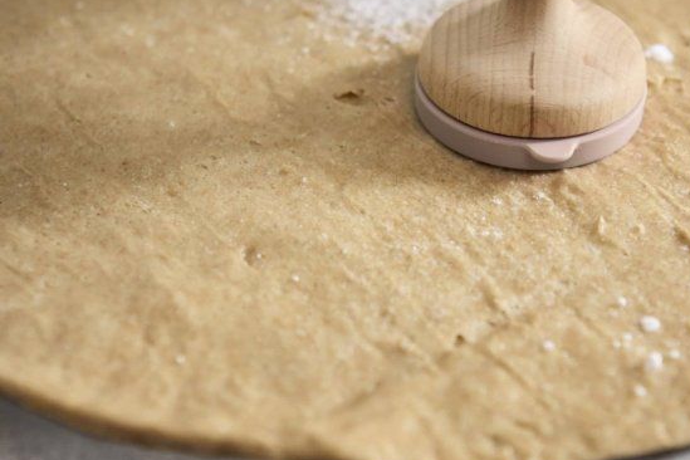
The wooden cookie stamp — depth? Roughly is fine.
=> It's about 0.49 metres away.
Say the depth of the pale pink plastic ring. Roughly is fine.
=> Its depth is about 0.49 metres.
